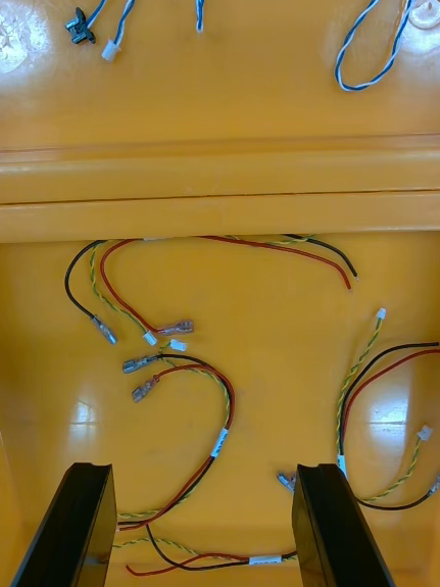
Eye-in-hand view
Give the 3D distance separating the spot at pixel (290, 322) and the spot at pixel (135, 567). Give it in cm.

As the crow flies, the spot at pixel (290, 322) to the spot at pixel (135, 567) is 23.1 centimeters.

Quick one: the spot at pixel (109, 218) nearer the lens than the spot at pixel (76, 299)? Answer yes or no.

yes

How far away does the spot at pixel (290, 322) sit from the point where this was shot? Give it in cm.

The photo places the spot at pixel (290, 322) at a depth of 23.8 centimeters.

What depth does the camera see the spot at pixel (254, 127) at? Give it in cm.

The estimated depth of the spot at pixel (254, 127) from the camera is 20.0 centimeters.

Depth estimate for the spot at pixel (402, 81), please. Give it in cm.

Looking through the camera, the spot at pixel (402, 81) is about 19.2 centimeters away.

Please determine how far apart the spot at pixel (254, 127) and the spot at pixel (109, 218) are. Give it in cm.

distance from the spot at pixel (254, 127) to the spot at pixel (109, 218) is roughly 9.4 centimeters

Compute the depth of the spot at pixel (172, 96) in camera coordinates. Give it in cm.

The depth at the spot at pixel (172, 96) is 19.5 centimeters.

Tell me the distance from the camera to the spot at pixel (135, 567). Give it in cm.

As far as I can tell, the spot at pixel (135, 567) is 30.9 centimeters from the camera.

